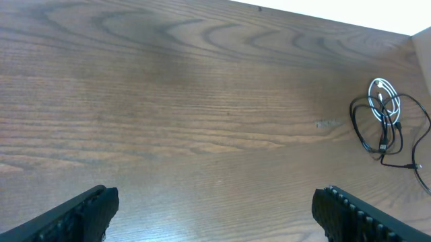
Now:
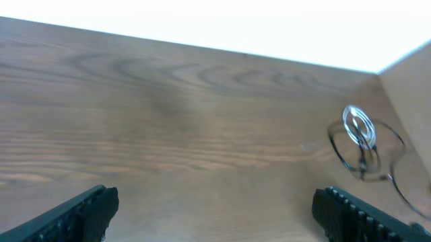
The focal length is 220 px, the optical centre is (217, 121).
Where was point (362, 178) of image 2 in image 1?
[381, 160]
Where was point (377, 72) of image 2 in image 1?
[410, 34]
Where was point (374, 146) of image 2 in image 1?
[398, 124]
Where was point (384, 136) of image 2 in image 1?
[410, 111]
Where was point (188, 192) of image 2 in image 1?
[188, 180]
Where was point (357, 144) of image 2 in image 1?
[380, 121]
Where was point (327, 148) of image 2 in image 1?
[347, 127]
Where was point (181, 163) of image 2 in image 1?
[180, 146]
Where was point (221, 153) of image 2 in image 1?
[227, 133]
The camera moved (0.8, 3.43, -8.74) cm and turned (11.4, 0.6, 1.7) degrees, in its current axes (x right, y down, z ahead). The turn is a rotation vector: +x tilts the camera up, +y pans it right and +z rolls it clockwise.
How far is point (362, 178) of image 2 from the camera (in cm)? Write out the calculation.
Match in image 1: (381, 160)
Lens distortion: small
Without the rotation = (381, 160) rotated by (-11.4, -0.6, -1.7) degrees = (388, 202)
Parallax in x = 388 - 362 = 26 px
Pixels from centre = 388 - 217 = 171 px
Depth = (focal length · move right - pixels from centre · move ahead) / parallax = (220 · 0.8 - 171 · (-8.74)) / 26 = (176 - (-1494.54)) / 26 = 1670.54 / 26 = 64.3 cm
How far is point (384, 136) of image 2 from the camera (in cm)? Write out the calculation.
Match in image 1: (410, 111)
Lens distortion: small
Without the rotation = (410, 111) rotated by (-11.4, -0.6, -1.7) degrees = (408, 149)
Parallax in x = 408 - 384 = 24 px
Pixels from centre = 408 - 217 = 191 px
Depth = (focal length · move right - pixels from centre · move ahead) / parallax = (220 · 0.8 - 191 · (-8.74)) / 24 = (176 - (-1669.34)) / 24 = 1845.34 / 24 = 76.9 cm
